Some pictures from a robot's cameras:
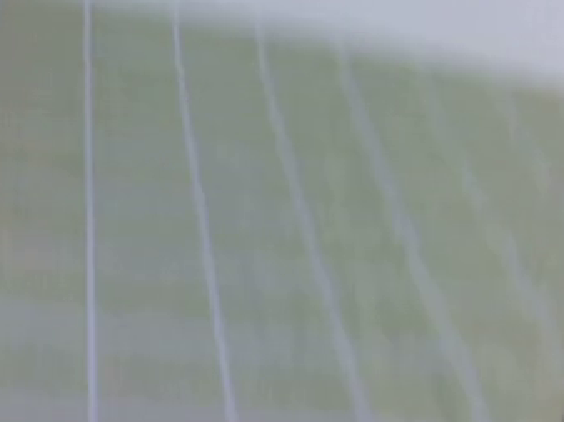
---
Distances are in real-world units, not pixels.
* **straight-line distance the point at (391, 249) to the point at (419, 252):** 13 millimeters
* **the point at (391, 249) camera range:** 428 millimeters
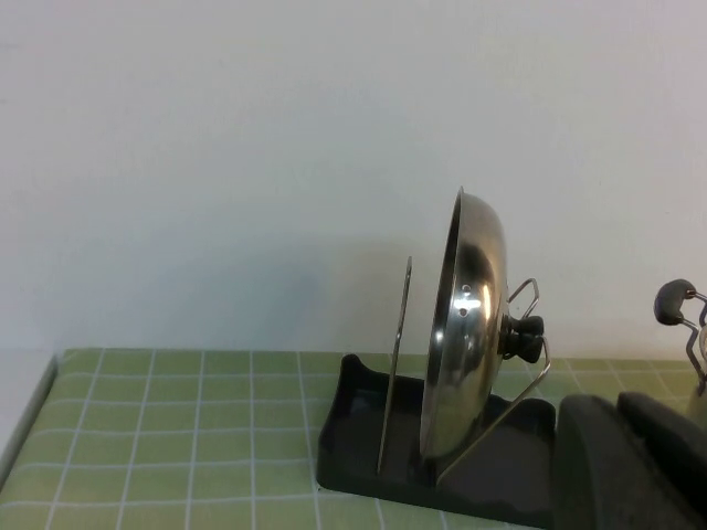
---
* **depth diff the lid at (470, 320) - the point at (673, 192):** -220 millimeters
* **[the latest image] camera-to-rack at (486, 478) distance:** 566 millimeters
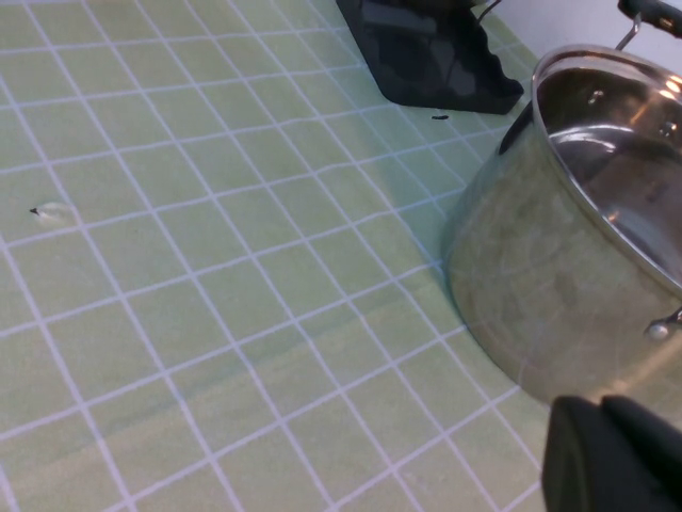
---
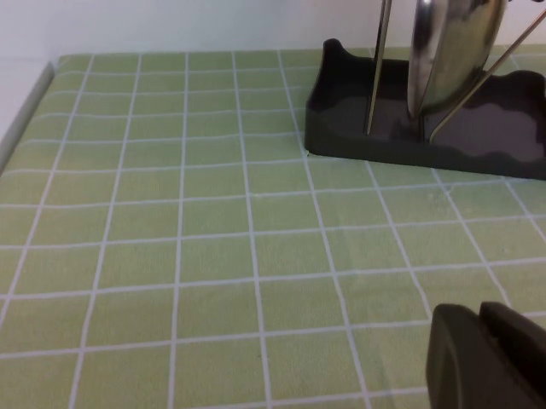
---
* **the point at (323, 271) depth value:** 323 millimeters
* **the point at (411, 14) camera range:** 535 millimeters
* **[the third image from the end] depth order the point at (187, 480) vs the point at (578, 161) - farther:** The point at (578, 161)
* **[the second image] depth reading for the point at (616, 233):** 664 millimeters
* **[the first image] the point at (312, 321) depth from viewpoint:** 382 millimeters
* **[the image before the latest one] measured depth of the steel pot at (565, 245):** 332 millimeters
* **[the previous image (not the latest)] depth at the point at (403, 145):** 503 millimeters
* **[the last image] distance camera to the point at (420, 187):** 387 millimeters
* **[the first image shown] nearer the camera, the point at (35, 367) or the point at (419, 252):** The point at (35, 367)
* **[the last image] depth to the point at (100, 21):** 520 millimeters
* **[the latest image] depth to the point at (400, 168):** 404 millimeters
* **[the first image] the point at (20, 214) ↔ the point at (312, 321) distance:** 116 millimeters
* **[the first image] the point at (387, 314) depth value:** 397 millimeters
